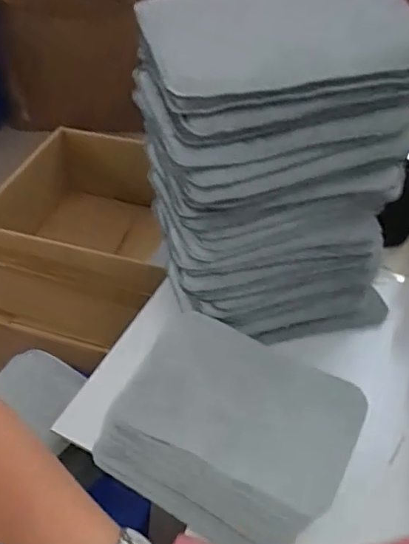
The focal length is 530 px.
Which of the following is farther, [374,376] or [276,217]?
[374,376]

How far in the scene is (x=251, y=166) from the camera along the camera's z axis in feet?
1.568

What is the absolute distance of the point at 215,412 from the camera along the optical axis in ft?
1.762

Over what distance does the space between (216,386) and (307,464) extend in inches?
4.92

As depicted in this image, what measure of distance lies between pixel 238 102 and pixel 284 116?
0.046 meters

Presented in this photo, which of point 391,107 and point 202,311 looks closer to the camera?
point 391,107

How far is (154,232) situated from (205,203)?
792 mm

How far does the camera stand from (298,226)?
0.557 m

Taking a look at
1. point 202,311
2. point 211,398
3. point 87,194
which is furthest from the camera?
point 87,194

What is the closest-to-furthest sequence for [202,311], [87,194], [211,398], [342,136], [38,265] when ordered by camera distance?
[342,136] < [211,398] < [202,311] < [38,265] < [87,194]

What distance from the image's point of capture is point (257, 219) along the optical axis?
530 millimetres

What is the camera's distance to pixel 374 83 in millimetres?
460

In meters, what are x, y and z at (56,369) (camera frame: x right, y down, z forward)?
(-0.217, 0.144, 0.748)

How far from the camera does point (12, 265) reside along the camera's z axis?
0.911 m

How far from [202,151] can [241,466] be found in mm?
288

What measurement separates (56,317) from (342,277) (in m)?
0.521

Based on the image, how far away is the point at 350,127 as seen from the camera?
1.604 ft

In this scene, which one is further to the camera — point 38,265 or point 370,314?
point 38,265

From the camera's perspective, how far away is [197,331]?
603mm

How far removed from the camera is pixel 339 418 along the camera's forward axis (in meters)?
0.527

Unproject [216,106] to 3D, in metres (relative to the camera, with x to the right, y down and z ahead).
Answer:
(0.007, -0.123, 0.438)

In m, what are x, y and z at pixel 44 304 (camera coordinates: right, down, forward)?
(-0.285, 0.061, 0.927)

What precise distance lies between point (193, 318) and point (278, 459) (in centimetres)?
19.6
